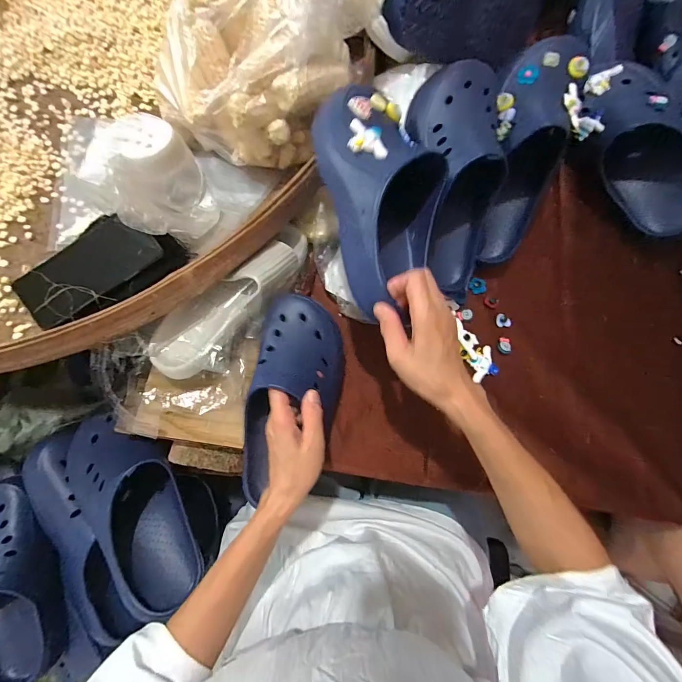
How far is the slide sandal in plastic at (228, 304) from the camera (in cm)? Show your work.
Endpoints: (150, 361), (307, 248)
Physical span ≈ 25.1 cm
Apparent span = sqrt((307 - 150)^2 + (361 - 248)^2) = 193 px
Focal length ≈ 340 px
Distance = focal length * physical span / apparent span = 340 * 25.1 / 193 = 44.2 cm
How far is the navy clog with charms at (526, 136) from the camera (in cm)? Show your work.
Endpoints: (556, 36), (492, 264)
Physical span ≈ 33.2 cm
Apparent span = sqrt((556 - 492)^2 + (264 - 36)^2) = 237 px
Distance = focal length * physical span / apparent span = 340 * 33.2 / 237 = 47.6 cm
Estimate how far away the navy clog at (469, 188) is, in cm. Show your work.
Endpoints: (436, 71), (462, 303)
Physical span ≈ 29.7 cm
Apparent span = sqrt((462 - 436)^2 + (303 - 71)^2) = 233 px
Distance = focal length * physical span / apparent span = 340 * 29.7 / 233 = 43.3 cm
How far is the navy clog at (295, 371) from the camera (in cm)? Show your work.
Endpoints: (301, 295), (255, 507)
Physical span ≈ 26.4 cm
Apparent span = sqrt((301 - 255)^2 + (507 - 295)^2) = 217 px
Distance = focal length * physical span / apparent span = 340 * 26.4 / 217 = 41.4 cm
